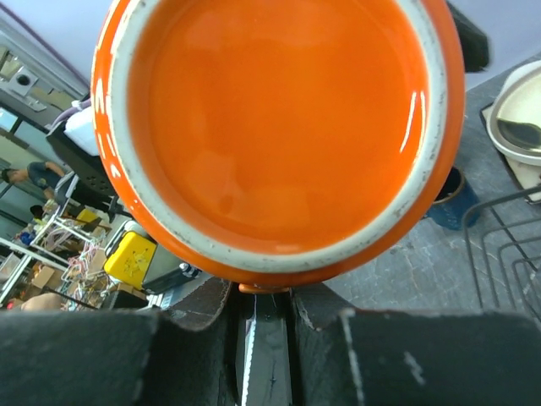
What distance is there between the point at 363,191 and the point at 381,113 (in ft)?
0.06

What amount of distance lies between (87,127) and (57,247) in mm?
3830

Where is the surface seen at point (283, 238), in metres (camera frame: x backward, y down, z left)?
(-0.076, 0.008, -0.003)

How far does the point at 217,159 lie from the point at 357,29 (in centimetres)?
4.2

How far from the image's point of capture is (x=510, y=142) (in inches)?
17.12

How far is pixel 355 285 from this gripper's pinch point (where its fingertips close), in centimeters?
41.7

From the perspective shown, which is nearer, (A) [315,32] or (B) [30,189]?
(A) [315,32]

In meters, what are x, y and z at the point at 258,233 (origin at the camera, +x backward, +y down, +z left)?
(-0.077, 0.007, 0.003)

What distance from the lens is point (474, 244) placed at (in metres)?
0.43

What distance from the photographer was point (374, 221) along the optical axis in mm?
72

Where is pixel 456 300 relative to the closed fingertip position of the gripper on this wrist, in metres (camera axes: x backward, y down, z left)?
(-0.261, 0.100, -0.236)

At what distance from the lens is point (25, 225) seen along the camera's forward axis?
3633 mm

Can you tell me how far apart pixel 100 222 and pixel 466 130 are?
4.14 meters

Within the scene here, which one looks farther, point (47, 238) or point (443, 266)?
point (47, 238)

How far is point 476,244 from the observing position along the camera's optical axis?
43.2 cm

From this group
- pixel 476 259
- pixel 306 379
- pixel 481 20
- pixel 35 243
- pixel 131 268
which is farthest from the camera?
pixel 35 243

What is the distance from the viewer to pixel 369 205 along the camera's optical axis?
0.07 m

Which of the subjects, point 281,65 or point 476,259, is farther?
point 476,259

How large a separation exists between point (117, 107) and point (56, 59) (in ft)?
2.71

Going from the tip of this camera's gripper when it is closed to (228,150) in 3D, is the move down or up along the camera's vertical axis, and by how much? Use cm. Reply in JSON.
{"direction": "up", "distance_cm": 3.3}

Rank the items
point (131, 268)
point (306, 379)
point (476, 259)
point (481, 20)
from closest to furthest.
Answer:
point (306, 379), point (476, 259), point (481, 20), point (131, 268)

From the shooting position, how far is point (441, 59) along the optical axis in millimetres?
65

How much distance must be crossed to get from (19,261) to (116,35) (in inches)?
156.04

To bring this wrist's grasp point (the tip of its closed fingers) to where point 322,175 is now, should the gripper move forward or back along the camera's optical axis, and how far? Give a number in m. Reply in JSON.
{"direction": "back", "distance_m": 0.073}

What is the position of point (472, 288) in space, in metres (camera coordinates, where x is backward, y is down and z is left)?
(-0.406, 0.104, -0.253)

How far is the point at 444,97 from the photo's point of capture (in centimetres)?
6.7

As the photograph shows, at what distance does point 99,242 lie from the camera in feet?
11.66
